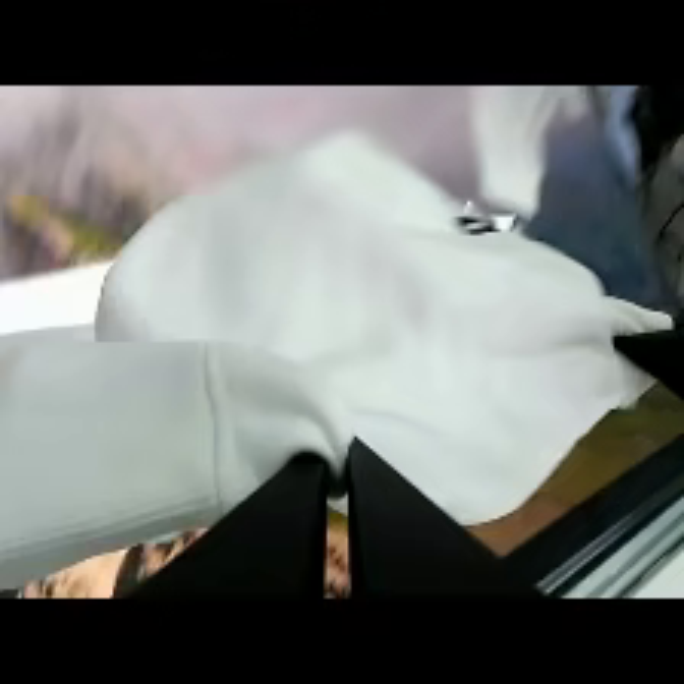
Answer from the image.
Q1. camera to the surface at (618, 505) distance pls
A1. 79.0 cm.

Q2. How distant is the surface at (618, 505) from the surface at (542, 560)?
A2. 13.5 cm.

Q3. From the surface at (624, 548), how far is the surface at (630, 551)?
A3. 0.9 cm.

